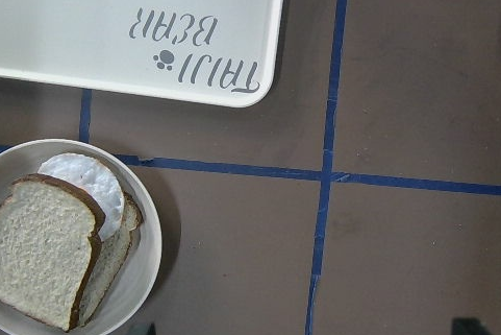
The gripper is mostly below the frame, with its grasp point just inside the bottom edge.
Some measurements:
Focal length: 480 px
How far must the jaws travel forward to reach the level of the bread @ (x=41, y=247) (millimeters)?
280 millimeters
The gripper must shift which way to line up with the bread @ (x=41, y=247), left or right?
Left
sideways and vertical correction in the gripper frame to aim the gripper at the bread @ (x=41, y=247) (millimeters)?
Left 219 millimeters / down 58 millimeters
